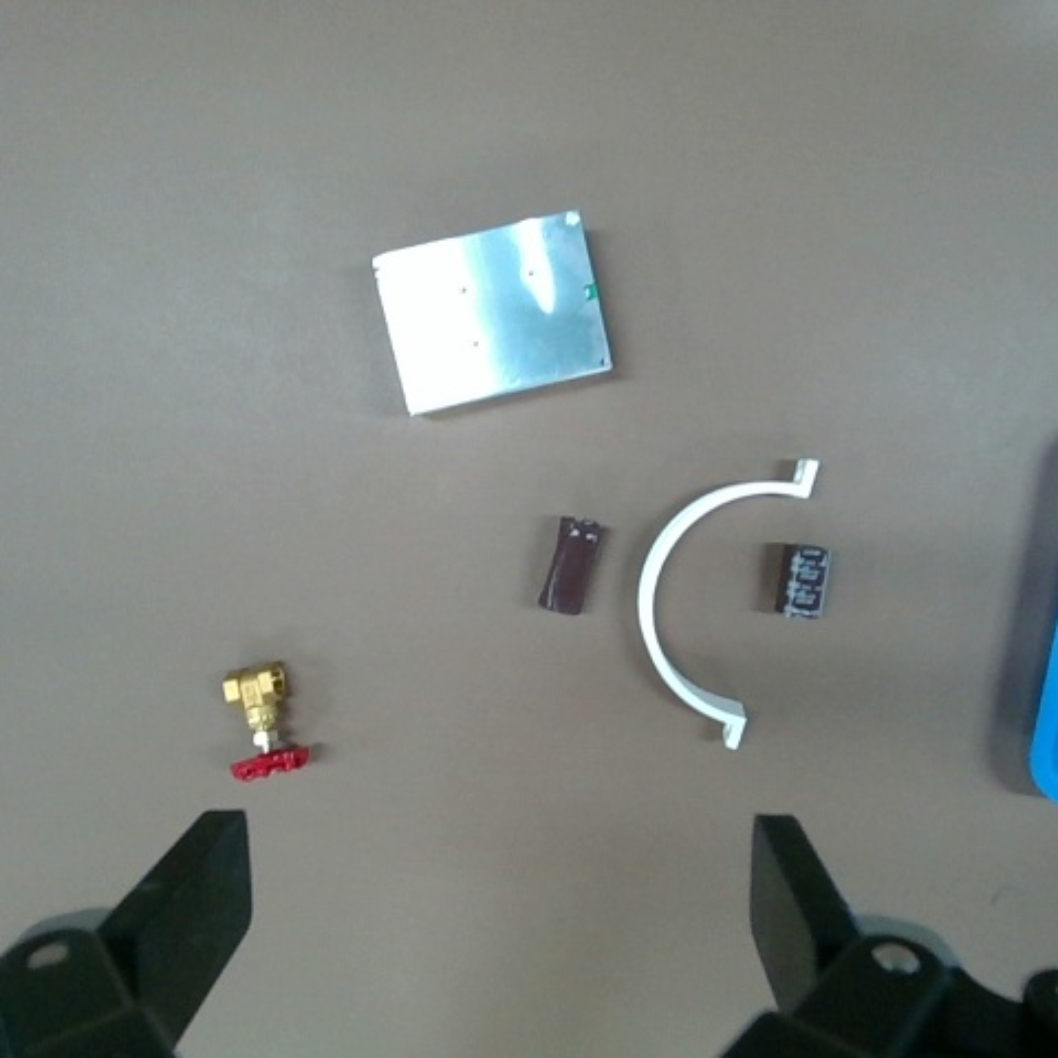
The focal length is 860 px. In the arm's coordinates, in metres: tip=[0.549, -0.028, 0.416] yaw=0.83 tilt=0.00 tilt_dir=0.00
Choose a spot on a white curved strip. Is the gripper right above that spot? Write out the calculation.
White curved strip: pixel (715, 706)
Where the gripper would land: (538, 574)
Error right in the image ≈ 0.118 m
Error up in the image ≈ -0.089 m
Image right, in the arm's axes = (cos(yaw), sin(yaw)) = (cos(0.83), sin(0.83)) = (0.675, 0.738)
Image up, in the arm's axes = (-sin(yaw), cos(yaw)) = (-0.738, 0.675)
Move = error right × image right + error up × image up = 0.118 × (0.675, 0.738) + (-0.089) × (-0.738, 0.675) = (0.145, 0.027) m
Goal = tip + move = (0.549, -0.028) + (0.145, 0.027) = (0.694, -0.001) m
Length of the move = √(0.145² + 0.027²) = 0.147 m
Lined up (within 0.02 m)? 0.147 ≥ 0.02, so no
